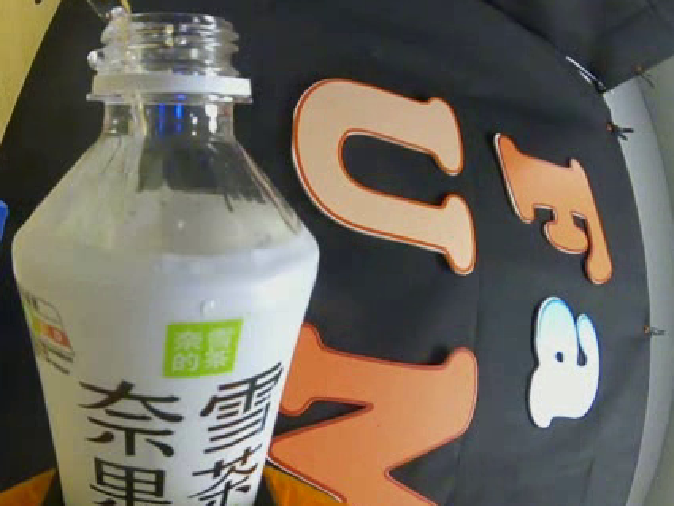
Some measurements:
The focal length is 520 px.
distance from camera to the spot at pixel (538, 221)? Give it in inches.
Looks like 35.9 inches.
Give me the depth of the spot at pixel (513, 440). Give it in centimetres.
73.4 centimetres from the camera.
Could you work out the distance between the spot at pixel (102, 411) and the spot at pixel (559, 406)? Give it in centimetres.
91.8 centimetres
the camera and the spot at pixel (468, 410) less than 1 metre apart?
Yep.
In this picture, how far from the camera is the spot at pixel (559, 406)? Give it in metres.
Depth: 0.825 metres.
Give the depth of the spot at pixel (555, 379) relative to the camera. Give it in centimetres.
The depth is 83.2 centimetres.
